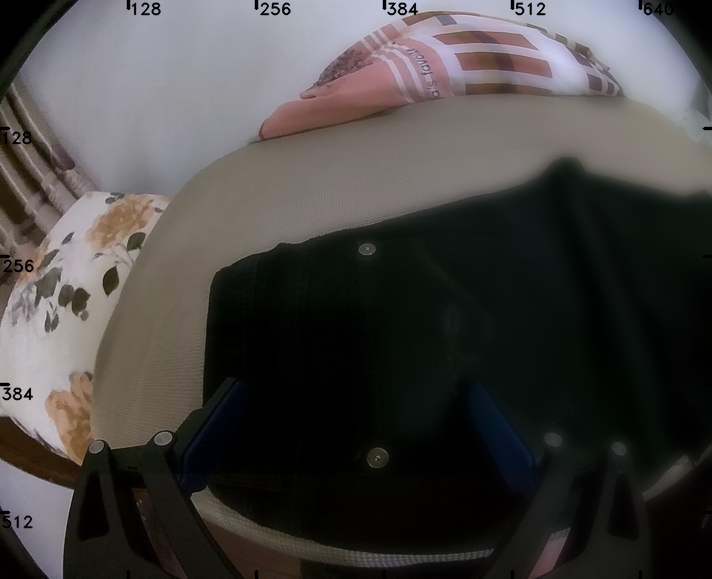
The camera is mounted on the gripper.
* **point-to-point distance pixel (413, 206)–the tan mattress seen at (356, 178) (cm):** 8.4
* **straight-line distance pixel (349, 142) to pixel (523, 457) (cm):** 37.4
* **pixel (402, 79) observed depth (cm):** 29.0
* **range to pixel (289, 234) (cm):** 25.0
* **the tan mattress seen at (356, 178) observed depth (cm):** 26.6
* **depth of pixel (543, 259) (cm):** 13.8
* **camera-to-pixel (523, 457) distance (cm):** 6.1
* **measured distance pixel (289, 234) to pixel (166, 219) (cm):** 36.4
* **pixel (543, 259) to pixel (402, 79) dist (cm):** 33.0
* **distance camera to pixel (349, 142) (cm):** 32.3
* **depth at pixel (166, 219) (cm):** 42.1
